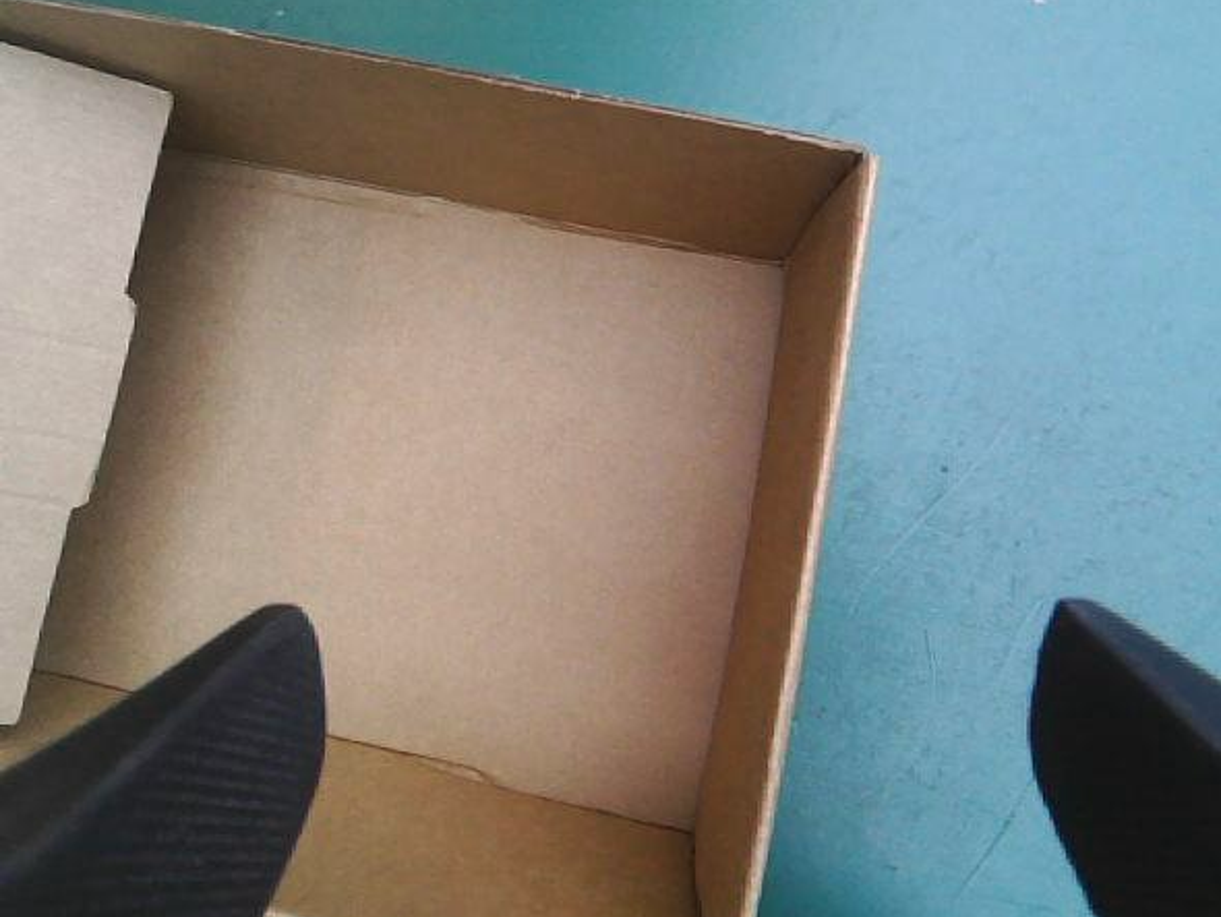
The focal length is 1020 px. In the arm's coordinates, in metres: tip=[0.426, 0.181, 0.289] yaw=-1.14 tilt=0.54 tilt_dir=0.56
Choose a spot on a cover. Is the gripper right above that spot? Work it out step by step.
Cover: pixel (50, 309)
Where the gripper would land: (707, 616)
Offset right in the image ≈ -0.172 m
Offset up in the image ≈ 0.078 m
Image right, in the arm's axes = (cos(yaw), sin(yaw)) = (cos(-1.14), sin(-1.14)) = (0.418, -0.909)
Image up, in the arm's axes = (-sin(yaw), cos(yaw)) = (0.909, 0.418)
Move = offset right * image right + offset up * image up = -0.172 * (0.418, -0.909) + 0.078 * (0.909, 0.418) = (-0.001, 0.189) m
Goal = tip + move = (0.426, 0.181) + (-0.001, 0.189) = (0.425, 0.370) m
Length of the move = sqrt((-0.001)^2 + 0.189^2) = 0.189 m
Lined up (within 0.02 m)? 0.189 >= 0.02, so no
